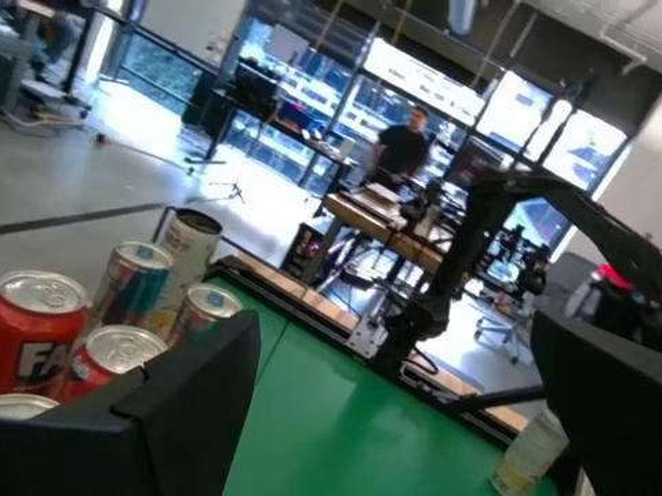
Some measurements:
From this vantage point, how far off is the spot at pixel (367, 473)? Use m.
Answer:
Depth: 0.6 m.
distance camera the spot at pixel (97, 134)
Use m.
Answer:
The camera is 4.2 m from the spot at pixel (97, 134).
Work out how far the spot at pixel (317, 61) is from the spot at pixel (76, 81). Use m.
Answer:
2.3 m
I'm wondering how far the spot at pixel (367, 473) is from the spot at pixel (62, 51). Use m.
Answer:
About 4.7 m.
